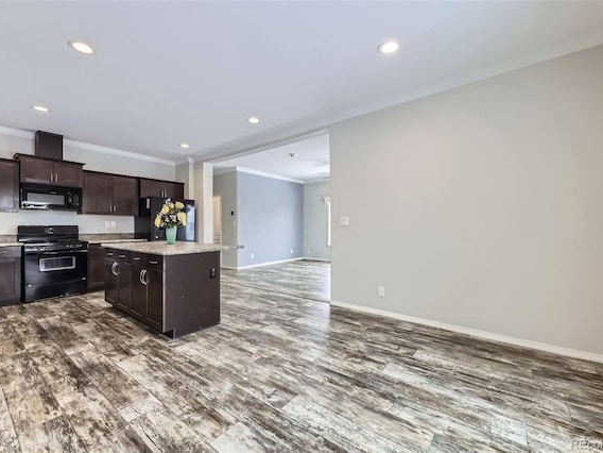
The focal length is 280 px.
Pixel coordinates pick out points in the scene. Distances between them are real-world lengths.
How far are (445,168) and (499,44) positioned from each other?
1.18 m

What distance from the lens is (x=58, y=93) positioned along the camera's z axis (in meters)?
3.26

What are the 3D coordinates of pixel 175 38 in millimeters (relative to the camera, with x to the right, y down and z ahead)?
(-1076, -1600, 2343)

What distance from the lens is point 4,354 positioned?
2436 mm

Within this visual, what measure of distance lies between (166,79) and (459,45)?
2915mm

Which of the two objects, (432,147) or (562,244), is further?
(432,147)

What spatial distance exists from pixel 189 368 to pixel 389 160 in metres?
3.13

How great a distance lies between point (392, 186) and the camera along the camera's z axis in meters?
3.50

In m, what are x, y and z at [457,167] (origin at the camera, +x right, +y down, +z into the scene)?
(1.71, -0.65, 3.05)

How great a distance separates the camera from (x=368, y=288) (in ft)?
12.1

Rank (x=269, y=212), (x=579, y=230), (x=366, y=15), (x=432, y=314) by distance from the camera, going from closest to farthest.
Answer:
1. (x=366, y=15)
2. (x=579, y=230)
3. (x=432, y=314)
4. (x=269, y=212)

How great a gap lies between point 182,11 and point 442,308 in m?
3.71

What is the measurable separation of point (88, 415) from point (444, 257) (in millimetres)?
3356

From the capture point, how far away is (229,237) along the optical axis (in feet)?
25.7

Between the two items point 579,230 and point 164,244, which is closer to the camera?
point 579,230

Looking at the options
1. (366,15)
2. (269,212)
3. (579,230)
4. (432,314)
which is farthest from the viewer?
(269,212)

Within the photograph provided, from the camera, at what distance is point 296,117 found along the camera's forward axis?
13.2ft

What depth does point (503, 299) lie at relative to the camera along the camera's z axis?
279cm

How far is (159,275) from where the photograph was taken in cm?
281

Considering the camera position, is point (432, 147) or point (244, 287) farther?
point (244, 287)

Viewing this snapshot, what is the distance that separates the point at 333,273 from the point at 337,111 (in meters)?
2.29

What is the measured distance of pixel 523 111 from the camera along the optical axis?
2693mm

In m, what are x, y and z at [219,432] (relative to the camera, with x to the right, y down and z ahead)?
(-0.47, 1.16, 1.55)
